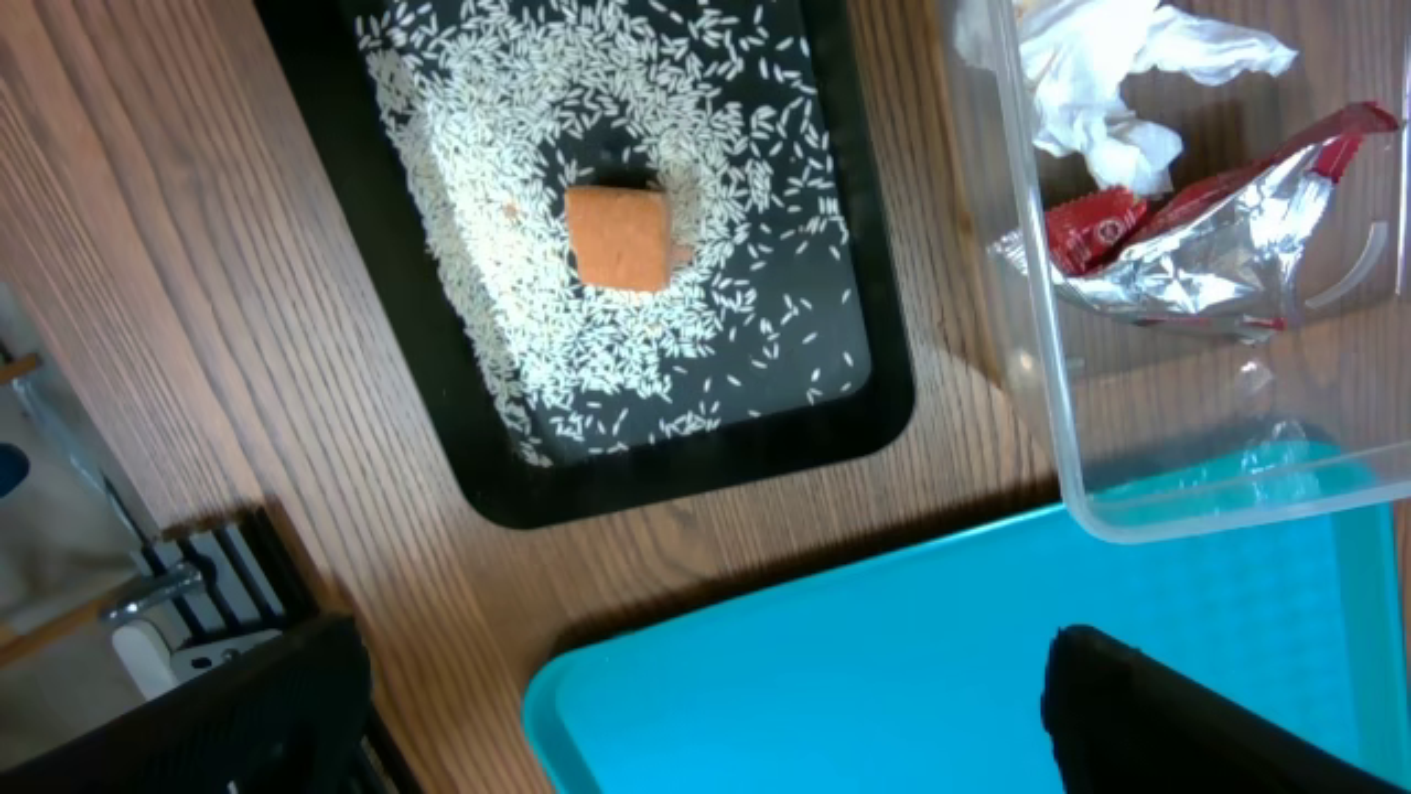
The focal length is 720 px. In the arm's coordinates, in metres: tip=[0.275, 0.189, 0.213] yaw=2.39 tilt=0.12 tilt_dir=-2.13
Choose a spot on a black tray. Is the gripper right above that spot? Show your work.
Black tray: at (525, 497)
Spot straight below the gripper: (718, 306)
Error right in the image ≈ -0.083 m
Error up in the image ≈ -0.082 m
Image right, in the arm's axes = (cos(yaw), sin(yaw)) = (cos(2.39), sin(2.39)) = (-0.731, 0.683)
Image up, in the arm's axes = (-sin(yaw), cos(yaw)) = (-0.683, -0.731)
Move = error right × image right + error up × image up = -0.083 × (-0.731, 0.683) + (-0.082) × (-0.683, -0.731) = (0.117, 0.003) m
New position = tip + move = (0.275, 0.189) + (0.117, 0.003) = (0.392, 0.192) m
Length of the move = √(0.117² + 0.003²) = 0.117 m
Lined up (within 0.02 m)? 0.117 ≥ 0.02, so no
